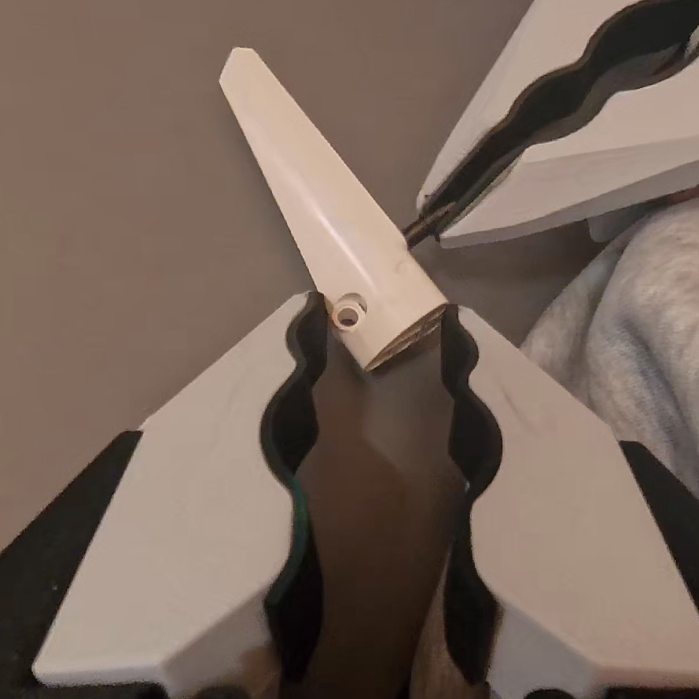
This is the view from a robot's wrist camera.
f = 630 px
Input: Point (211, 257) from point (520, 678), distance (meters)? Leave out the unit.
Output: 0.117
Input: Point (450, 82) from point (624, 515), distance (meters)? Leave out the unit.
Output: 0.185
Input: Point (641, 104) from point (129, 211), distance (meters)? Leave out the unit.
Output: 0.119
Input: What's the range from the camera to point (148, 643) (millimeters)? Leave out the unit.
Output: 66
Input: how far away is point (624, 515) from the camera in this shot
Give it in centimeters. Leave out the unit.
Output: 7.8
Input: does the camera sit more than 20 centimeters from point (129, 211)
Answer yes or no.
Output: no
